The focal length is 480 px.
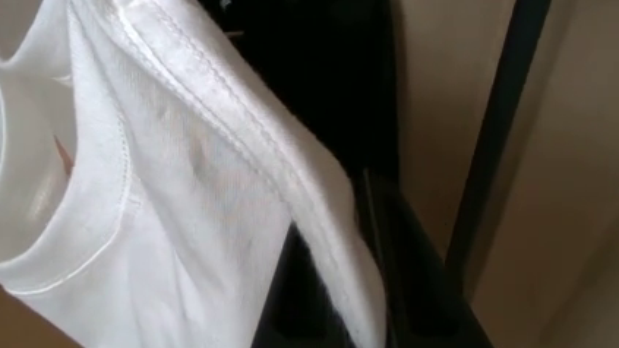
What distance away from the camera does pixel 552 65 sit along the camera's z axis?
0.51 metres

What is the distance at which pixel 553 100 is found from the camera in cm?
52.4

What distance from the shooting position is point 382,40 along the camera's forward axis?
0.58 metres

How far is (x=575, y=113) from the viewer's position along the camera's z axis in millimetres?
514

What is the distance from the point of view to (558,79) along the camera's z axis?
508 millimetres

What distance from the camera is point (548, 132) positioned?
0.55m

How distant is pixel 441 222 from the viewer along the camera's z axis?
2.612 feet
